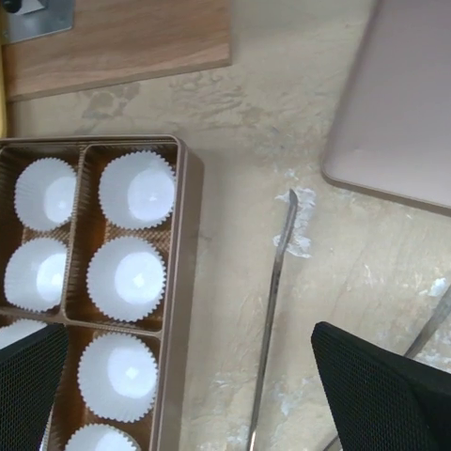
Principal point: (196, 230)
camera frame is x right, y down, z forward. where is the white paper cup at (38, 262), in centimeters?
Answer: [-15.2, 3.1, 39.1]
